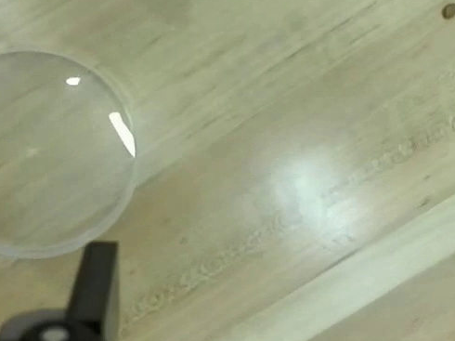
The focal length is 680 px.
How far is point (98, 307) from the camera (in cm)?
12.5
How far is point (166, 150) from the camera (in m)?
0.256
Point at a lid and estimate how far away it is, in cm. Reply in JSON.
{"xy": [27, 147], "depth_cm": 24.6}
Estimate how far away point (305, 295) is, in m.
0.290
